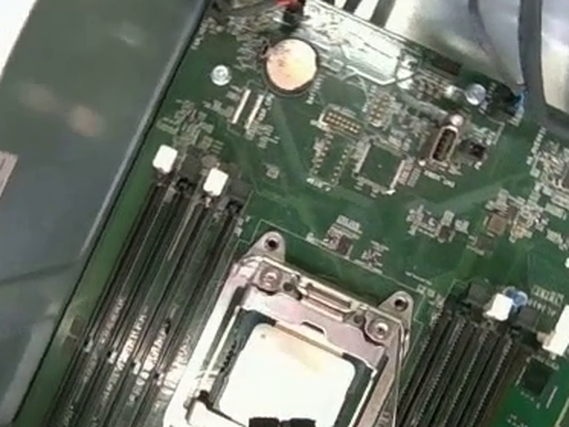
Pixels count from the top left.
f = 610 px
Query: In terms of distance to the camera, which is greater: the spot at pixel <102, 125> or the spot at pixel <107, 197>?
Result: spot at pixel <107, 197>
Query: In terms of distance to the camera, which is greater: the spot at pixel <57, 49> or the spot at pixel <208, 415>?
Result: spot at pixel <208, 415>
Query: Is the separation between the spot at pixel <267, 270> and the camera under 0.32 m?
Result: Yes
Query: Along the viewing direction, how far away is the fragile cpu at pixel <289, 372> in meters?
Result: 0.231
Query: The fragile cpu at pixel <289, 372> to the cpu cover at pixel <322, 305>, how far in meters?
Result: 0.028
